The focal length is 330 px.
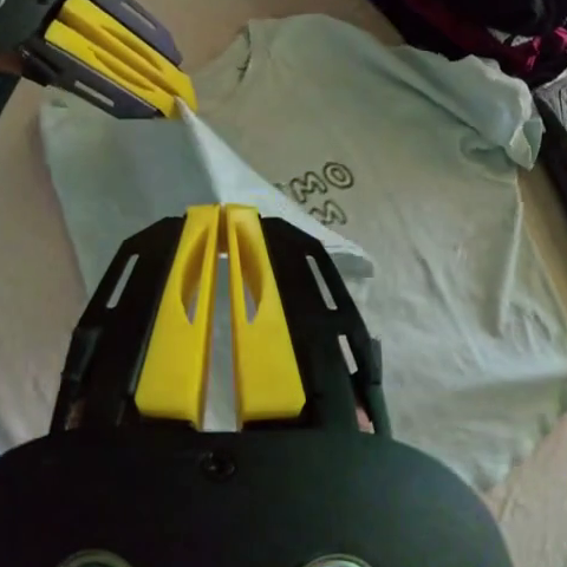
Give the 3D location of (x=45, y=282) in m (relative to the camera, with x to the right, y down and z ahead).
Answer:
(-0.200, 0.008, 0.237)

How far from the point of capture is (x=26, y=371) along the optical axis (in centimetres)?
23.0

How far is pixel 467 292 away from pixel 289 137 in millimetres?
212

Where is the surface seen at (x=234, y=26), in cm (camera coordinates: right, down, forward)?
(-4.1, -26.6, 27.7)

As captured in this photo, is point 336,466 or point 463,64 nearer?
point 336,466

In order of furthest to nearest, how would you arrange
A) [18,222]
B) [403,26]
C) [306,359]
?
[403,26] > [18,222] > [306,359]

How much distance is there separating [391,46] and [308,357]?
1.228ft

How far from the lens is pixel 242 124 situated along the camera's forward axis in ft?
0.88

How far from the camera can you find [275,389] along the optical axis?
0.07 m

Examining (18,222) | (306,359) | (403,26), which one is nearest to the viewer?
(306,359)

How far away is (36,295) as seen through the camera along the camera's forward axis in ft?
0.77

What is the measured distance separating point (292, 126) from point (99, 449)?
28.4 centimetres

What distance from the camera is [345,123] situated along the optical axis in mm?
282

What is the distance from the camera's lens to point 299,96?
27.6 centimetres

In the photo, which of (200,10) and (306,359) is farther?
(200,10)

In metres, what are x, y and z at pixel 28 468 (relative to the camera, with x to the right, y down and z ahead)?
(-0.040, 0.035, 0.042)

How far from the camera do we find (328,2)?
0.30m

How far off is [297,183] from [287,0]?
9.15 inches

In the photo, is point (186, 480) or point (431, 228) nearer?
point (186, 480)

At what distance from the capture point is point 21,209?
9.27 inches

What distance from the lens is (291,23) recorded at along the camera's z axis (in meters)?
0.27

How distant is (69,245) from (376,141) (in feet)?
0.95

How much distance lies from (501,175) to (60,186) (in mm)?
428
